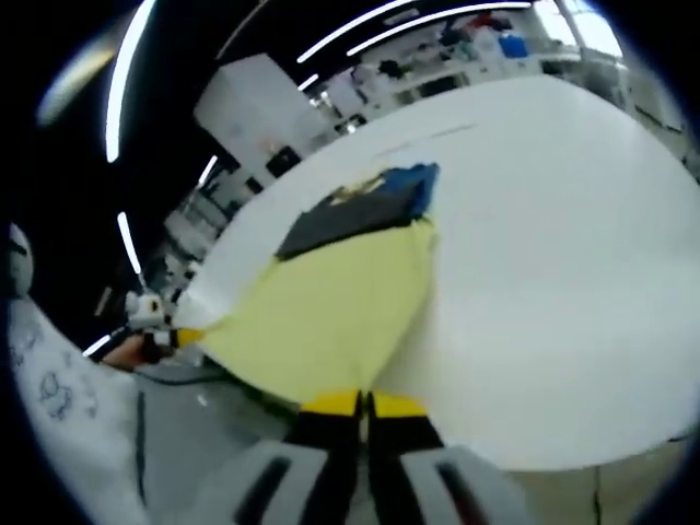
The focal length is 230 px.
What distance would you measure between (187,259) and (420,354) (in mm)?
6289

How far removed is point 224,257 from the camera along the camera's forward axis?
933 millimetres

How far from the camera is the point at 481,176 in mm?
265

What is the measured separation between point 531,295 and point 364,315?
0.147m

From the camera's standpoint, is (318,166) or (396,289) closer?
(396,289)

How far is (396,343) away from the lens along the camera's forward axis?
0.189 m

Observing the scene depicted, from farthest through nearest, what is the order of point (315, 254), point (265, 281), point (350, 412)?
1. point (265, 281)
2. point (315, 254)
3. point (350, 412)

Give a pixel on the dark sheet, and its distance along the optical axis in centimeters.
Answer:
(339, 217), 37.4 centimeters

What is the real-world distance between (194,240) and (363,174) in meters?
6.098

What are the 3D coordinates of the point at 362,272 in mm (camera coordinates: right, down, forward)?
(2, -10, 248)

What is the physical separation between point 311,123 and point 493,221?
9.404 ft

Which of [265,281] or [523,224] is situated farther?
[265,281]

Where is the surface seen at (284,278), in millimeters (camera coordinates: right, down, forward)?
(-120, -7, 350)

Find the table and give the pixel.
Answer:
(569, 273)

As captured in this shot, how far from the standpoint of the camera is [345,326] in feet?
0.681

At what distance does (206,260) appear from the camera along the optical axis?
1.398 metres

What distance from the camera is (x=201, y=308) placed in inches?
27.70

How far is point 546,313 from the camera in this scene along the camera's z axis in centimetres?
13.3

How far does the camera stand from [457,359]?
0.160m
